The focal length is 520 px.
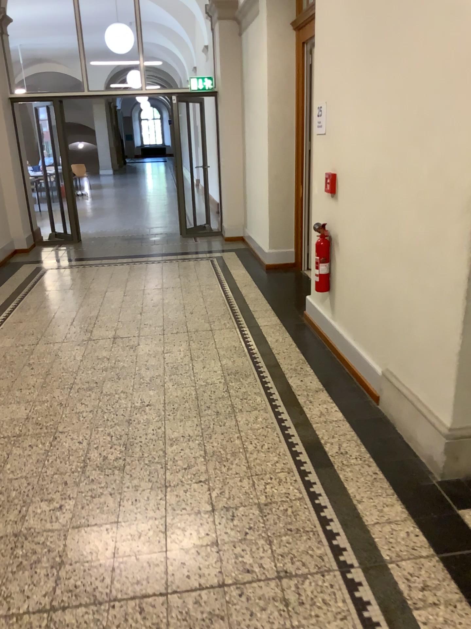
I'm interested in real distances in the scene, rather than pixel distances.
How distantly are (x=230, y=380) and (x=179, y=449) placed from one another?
2.76 ft

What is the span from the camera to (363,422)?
2857mm

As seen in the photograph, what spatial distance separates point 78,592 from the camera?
1847 millimetres

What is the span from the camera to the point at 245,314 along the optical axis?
4.66 meters

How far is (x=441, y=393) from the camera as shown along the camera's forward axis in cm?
233

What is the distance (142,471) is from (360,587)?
1140 millimetres

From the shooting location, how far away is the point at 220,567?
1.93 meters

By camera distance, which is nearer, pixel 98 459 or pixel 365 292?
pixel 98 459

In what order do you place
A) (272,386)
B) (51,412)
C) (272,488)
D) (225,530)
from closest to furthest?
(225,530)
(272,488)
(51,412)
(272,386)

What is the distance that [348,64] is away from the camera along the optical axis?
317 centimetres

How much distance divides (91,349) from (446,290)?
2714 millimetres

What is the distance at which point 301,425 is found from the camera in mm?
2869

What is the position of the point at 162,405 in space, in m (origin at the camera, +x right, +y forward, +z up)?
(-0.44, 3.14, -0.59)

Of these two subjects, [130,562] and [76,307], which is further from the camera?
[76,307]

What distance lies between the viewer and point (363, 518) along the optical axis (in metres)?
2.14

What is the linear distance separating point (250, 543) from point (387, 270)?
159 cm

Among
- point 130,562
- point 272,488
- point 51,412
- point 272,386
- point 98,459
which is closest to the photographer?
point 130,562

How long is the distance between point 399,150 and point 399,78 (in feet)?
1.08

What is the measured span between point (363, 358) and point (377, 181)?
1107 mm

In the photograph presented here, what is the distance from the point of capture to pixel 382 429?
2.79 metres

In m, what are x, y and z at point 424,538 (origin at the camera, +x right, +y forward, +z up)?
(0.74, 2.02, -0.89)

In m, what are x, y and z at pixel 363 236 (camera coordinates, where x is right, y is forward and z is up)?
(0.79, 3.18, 0.44)

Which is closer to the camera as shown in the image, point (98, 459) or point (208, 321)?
point (98, 459)
